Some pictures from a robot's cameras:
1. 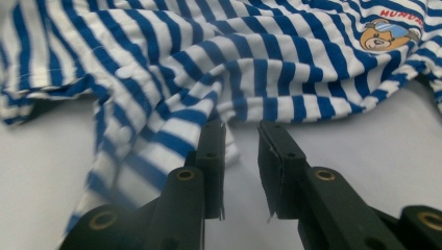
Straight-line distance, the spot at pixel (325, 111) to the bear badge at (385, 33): 0.091 meters.
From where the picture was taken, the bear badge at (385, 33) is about 0.174 meters away.
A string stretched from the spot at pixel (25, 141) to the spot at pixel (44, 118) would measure 0.019 meters.
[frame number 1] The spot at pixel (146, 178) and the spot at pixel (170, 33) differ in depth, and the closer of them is the spot at pixel (146, 178).
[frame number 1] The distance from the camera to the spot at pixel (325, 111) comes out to 0.145 meters.
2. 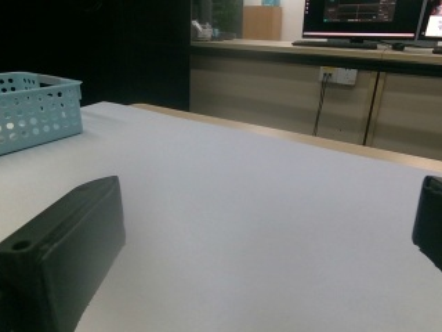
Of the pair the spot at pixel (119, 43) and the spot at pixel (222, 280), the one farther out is the spot at pixel (119, 43).
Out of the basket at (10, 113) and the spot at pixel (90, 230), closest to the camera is the spot at pixel (90, 230).
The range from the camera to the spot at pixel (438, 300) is 0.195 meters.
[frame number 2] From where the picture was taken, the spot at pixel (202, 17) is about 1.818 meters away.
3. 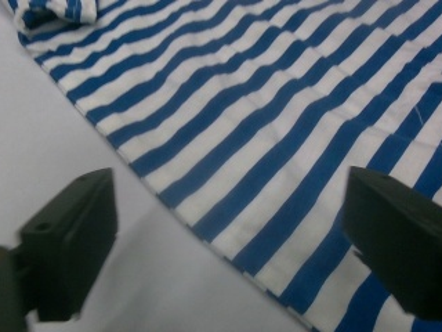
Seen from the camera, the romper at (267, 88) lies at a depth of 0.161 meters.
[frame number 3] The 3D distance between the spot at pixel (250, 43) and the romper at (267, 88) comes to 0.040 meters.
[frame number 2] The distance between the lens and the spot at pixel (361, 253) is 0.239 meters.
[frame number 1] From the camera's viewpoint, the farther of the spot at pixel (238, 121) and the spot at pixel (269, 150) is the spot at pixel (238, 121).
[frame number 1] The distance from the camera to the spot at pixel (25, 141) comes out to 0.151 meters.
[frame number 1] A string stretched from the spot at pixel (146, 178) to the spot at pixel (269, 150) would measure 0.060 meters.
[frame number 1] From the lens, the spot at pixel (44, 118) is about 0.160 meters away.
